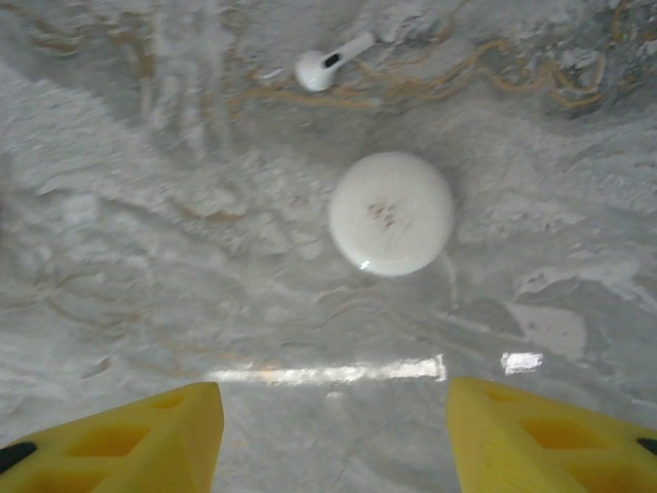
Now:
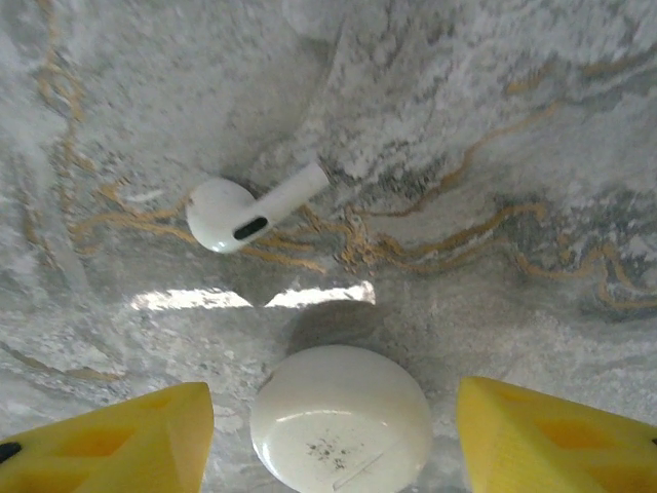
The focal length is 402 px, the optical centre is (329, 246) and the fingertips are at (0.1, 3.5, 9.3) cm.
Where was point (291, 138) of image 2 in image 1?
[351, 25]
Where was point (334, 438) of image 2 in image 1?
[384, 195]
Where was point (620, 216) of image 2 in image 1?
[551, 39]
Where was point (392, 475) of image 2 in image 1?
[428, 228]
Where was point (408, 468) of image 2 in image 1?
[438, 224]
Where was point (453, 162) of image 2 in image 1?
[443, 23]
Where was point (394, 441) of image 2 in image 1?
[426, 194]
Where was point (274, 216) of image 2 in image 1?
[344, 54]
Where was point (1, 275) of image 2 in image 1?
[182, 143]
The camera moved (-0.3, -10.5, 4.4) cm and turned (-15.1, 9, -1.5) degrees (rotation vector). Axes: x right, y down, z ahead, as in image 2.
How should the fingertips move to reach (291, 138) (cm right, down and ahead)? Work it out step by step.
Match in image 1: (351, 25)
Lens distortion: small
Without the rotation = (351, 25) rotated by (15.1, -9, 1.5) degrees = (294, -142)
Shift in y = -142 - 138 = -280 px
Pixels from centre = -142 - 246 = -388 px
Depth = (focal length * move down - pixels from centre * move ahead) / shift = (402 * (-10.5) - (-388) * 4.4) / (-280) = (-4221 - (-1707.2)) / (-280) = -2513.8 / (-280) = 9.0 cm
Right of the camera = (x - centre x) * depth / focal length = (291 - 329) * 9.0 / 402 = -0.9 cm
Down from the camera = (y - centre y) * depth / focal length = (138 - 246) * 9.0 / 402 = -2.4 cm
Offset = (right, down, depth) - fingertips = (-0.9, -2.4, 9.0) - (0.1, 3.5, 9.3) = (-1.0, -5.9, -0.3) cm
Between the fingers? no
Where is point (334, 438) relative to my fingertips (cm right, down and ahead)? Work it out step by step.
Match in image 1: (384, 195)
Lens distortion: small
Without the rotation = (384, 195) rotated by (15.1, -9, 1.5) degrees = (325, 83)
Shift in y = 83 - 438 = -355 px
Pixels from centre = 83 - 246 = -163 px
Depth = (focal length * move down - pixels from centre * move ahead) / shift = (402 * (-10.5) - (-163) * 4.4) / (-355) = (-4221 - (-717.2)) / (-355) = -3503.8 / (-355) = 9.9 cm
Right of the camera = (x - centre x) * depth / focal length = (334 - 329) * 9.9 / 402 = 0.1 cm
Down from the camera = (y - centre y) * depth / focal length = (438 - 246) * 9.9 / 402 = 4.7 cm
Offset = (right, down, depth) - fingertips = (0.1, 4.7, 9.9) - (0.1, 3.5, 9.3) = (0.0, 1.2, 0.6) cm
Between the fingers? maybe
